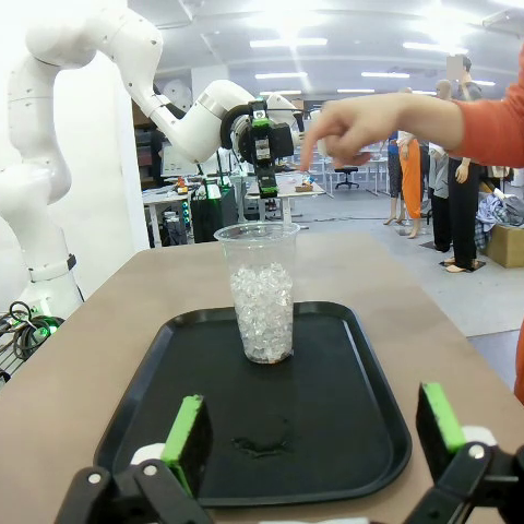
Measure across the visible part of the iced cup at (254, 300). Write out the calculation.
Actual size ≈ 15.2 cm
Opposite edges: (252, 360), (258, 221)
Size in pixels = √((258 − 252)² + (360 − 221)²) = 139 px
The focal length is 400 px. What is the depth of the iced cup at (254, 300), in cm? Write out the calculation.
Depth = focal length × actual size / size in pixels = 400 × 15.2 / 139 = 43.7 cm
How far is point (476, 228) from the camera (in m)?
3.542
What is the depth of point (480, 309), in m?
2.473
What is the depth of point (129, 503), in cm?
8.9
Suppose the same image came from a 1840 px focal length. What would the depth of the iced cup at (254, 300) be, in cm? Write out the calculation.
Depth = focal length × actual size / size in pixels = 1840 × 15.2 / 139 = 201.2 cm
